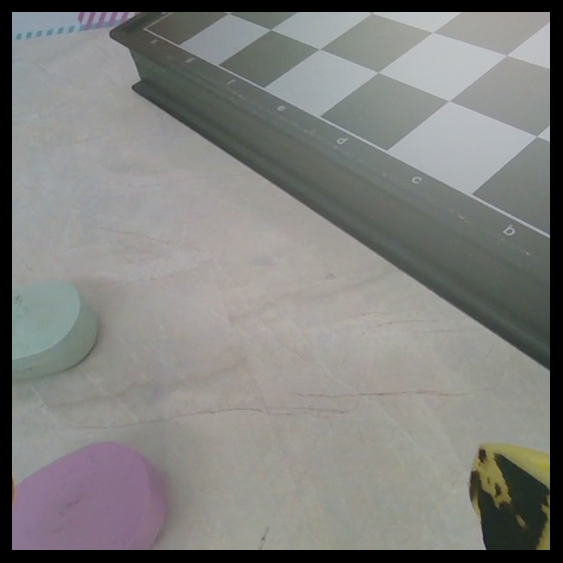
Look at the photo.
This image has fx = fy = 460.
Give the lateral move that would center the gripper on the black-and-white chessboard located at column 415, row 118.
Right 7.7 cm.

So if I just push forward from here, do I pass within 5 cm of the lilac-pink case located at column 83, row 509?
No.

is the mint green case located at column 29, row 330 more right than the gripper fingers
No.

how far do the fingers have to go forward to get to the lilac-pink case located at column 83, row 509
3.8 cm.

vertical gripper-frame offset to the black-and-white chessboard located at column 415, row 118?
Up 5.3 cm.

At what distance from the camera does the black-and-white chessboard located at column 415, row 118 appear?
20.0 cm.

